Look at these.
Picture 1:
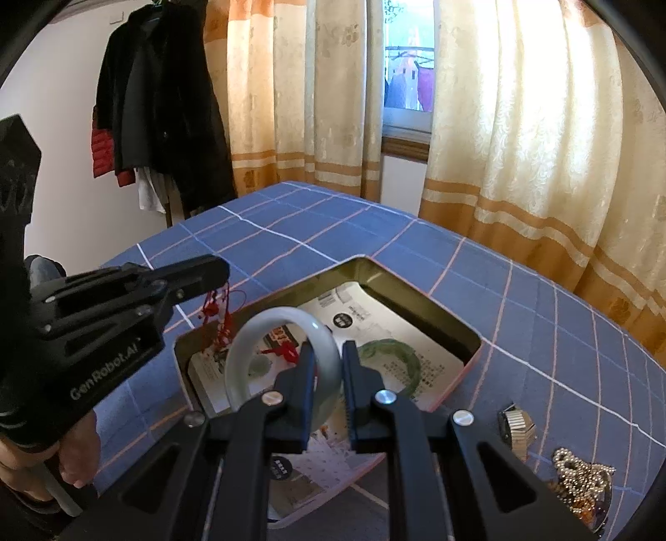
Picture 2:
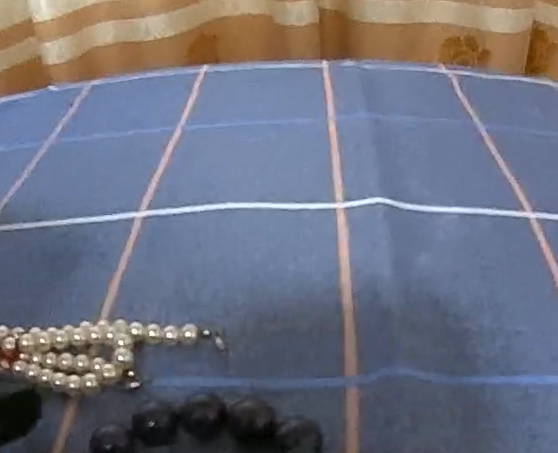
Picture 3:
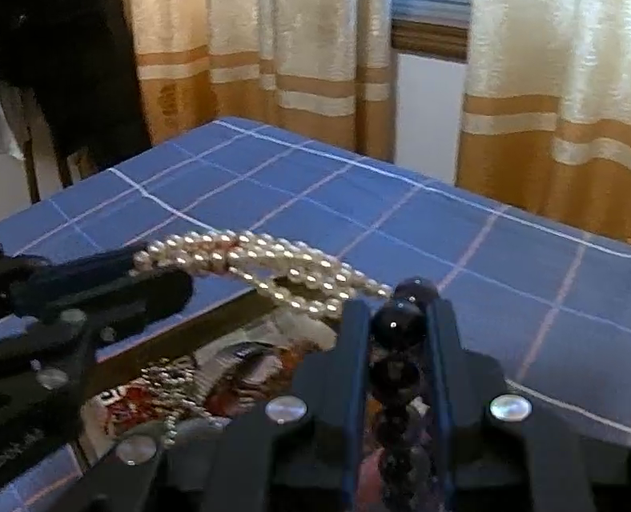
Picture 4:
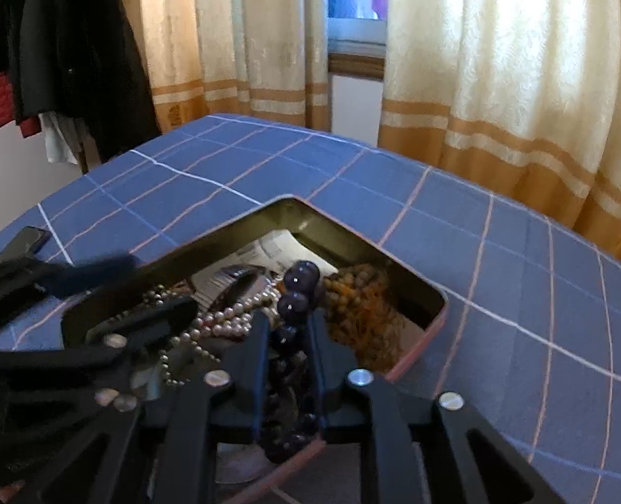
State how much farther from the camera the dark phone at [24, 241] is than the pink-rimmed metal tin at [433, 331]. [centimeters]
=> 9.8
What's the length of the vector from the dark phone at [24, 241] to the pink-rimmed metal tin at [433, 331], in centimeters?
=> 43.1
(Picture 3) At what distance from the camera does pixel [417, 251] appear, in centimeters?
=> 42.3
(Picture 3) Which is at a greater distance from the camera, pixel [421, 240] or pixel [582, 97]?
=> pixel [582, 97]
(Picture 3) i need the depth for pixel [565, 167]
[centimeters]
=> 65.7
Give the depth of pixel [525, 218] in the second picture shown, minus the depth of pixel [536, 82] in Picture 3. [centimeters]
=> -47.2
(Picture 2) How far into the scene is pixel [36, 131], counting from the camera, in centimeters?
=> 33.9
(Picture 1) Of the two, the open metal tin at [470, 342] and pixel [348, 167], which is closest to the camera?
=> open metal tin at [470, 342]
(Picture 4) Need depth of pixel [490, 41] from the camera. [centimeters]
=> 40.8
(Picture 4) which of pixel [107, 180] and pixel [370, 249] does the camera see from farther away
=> pixel [107, 180]
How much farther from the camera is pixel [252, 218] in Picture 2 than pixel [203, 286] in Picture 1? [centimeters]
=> 10.5
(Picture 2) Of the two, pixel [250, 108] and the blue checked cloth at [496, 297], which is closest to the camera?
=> blue checked cloth at [496, 297]
